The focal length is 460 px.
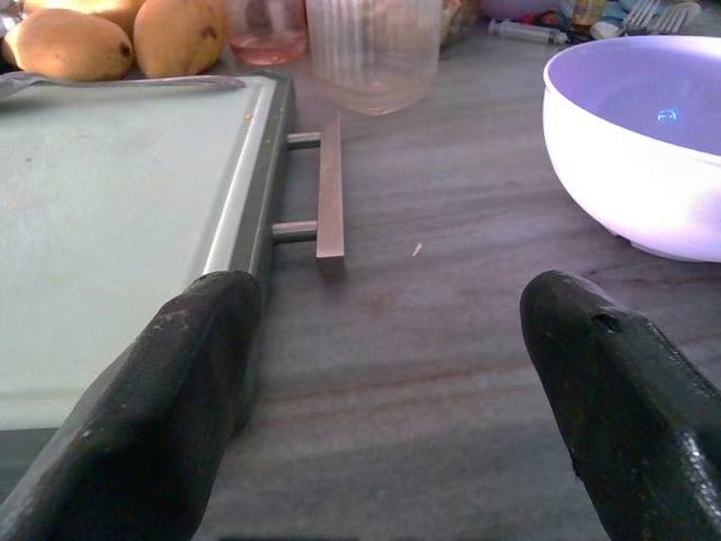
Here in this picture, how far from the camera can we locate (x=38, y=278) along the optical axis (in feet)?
0.510

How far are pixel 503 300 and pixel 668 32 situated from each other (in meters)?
0.404

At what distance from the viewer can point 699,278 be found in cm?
16.9

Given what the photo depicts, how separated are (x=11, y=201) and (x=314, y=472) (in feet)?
0.586

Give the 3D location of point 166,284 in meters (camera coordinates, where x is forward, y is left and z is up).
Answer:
(0.151, 0.065, -0.006)

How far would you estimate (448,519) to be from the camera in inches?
4.29

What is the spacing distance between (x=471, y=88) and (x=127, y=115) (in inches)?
9.02

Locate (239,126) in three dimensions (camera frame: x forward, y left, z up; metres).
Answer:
(0.248, 0.067, 0.076)

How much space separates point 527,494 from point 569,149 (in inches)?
4.77

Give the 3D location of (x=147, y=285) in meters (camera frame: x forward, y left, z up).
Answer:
(0.151, 0.072, -0.006)

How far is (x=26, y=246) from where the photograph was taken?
170mm

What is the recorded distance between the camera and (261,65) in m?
0.387

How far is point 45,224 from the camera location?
181 millimetres

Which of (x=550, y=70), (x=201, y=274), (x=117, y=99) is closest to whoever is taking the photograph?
(x=201, y=274)

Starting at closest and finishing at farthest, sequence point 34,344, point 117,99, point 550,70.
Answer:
1. point 34,344
2. point 550,70
3. point 117,99

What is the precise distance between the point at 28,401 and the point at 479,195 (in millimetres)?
187

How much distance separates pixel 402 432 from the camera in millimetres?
126

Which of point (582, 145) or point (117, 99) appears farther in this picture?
point (117, 99)

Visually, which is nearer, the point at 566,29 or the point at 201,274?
the point at 201,274

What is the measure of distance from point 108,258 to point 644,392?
16.6 cm

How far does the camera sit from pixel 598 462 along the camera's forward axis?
0.230 ft

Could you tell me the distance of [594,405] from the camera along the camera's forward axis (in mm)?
71

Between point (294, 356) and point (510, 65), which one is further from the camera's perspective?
point (510, 65)
